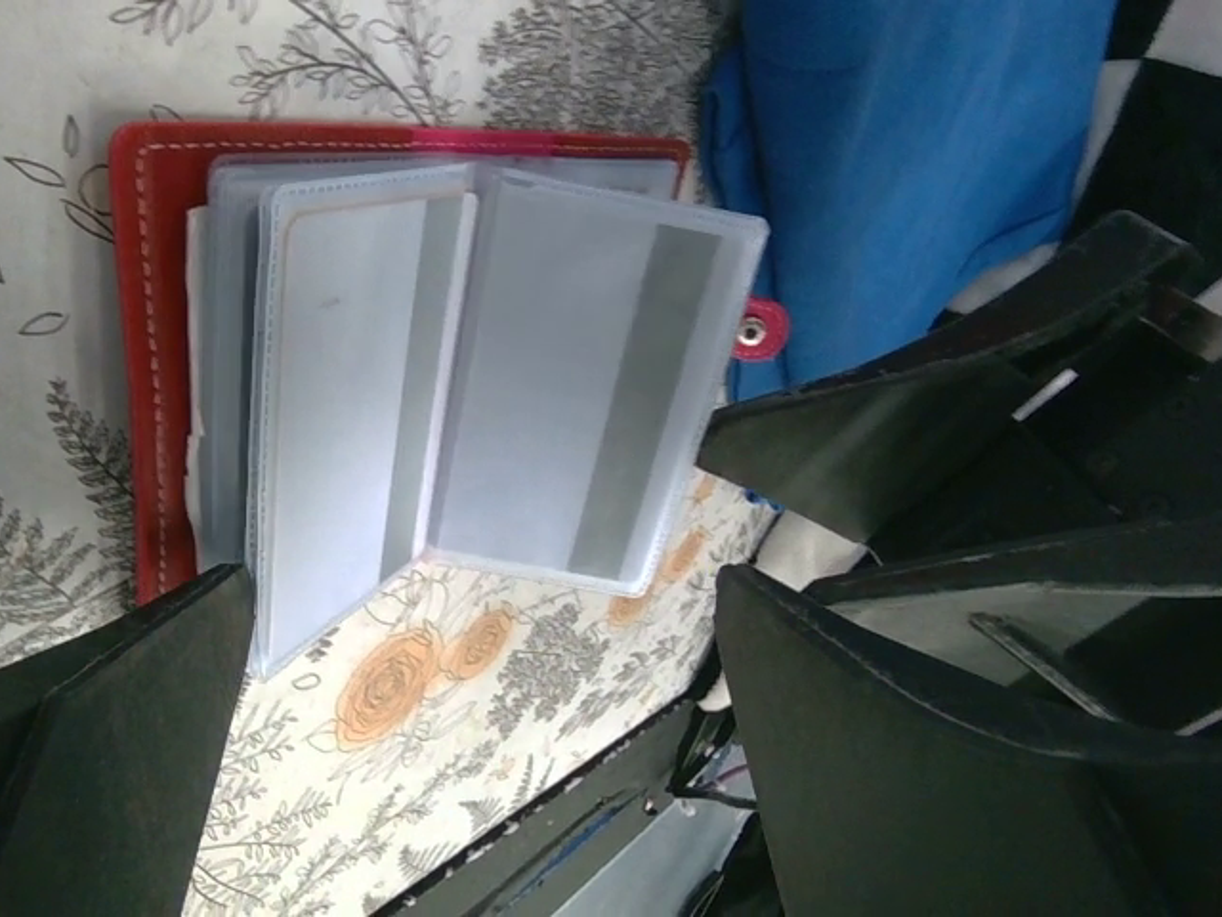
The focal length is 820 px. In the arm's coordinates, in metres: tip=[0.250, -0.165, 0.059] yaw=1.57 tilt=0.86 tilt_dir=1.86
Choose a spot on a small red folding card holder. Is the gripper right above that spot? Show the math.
Small red folding card holder: pixel (165, 151)
Going straight down, the gripper lands at: (365, 492)
Gap right in the image: about -0.020 m
Gap up in the image: about 0.070 m
Image right, in the arm's axes = (cos(yaw), sin(yaw)) = (cos(1.57), sin(1.57)) = (0.001, 1.000)
Image up, in the arm's axes = (-sin(yaw), cos(yaw)) = (-1.000, 0.001)
Move = gap right * image right + gap up * image up = -0.020 * (0.001, 1.000) + 0.070 * (-1.000, 0.001) = (-0.070, -0.020) m
Goal = tip + move = (0.250, -0.165) + (-0.070, -0.020) = (0.180, -0.185) m
Distance to move = sqrt((-0.070)^2 + (-0.020)^2) = 0.073 m
Lined up (within 0.02 m)? 0.073 >= 0.02, so no
